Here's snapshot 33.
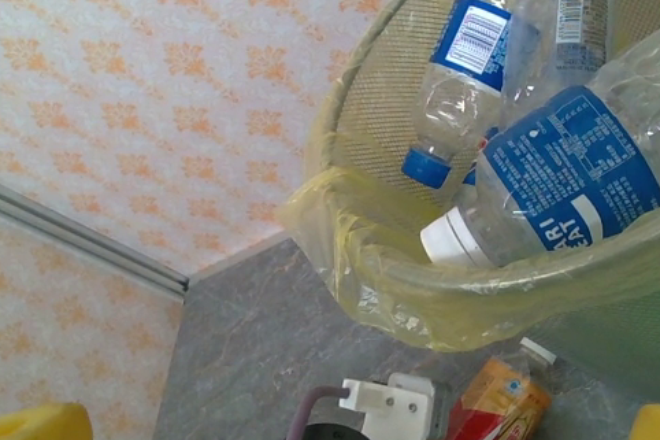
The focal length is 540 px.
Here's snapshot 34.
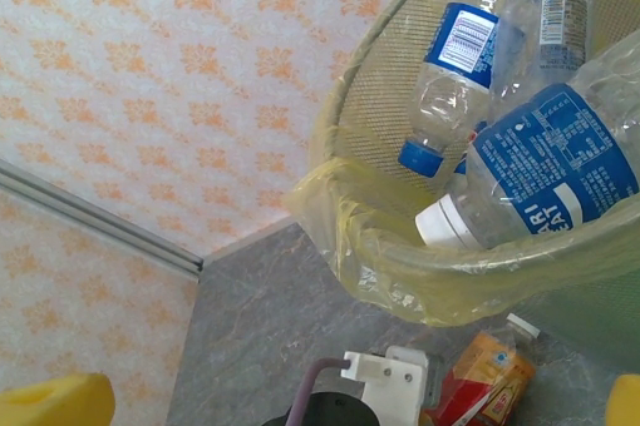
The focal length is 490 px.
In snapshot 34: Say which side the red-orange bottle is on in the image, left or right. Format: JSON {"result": "right"}
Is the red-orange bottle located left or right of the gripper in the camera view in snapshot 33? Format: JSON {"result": "right"}
